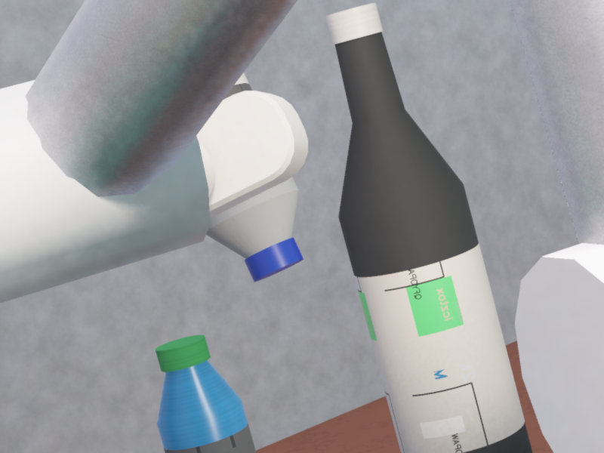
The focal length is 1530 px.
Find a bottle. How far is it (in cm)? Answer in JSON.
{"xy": [419, 266], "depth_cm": 86.8}
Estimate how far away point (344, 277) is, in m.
3.940
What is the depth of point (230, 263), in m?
3.768
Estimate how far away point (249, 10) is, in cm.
52.2
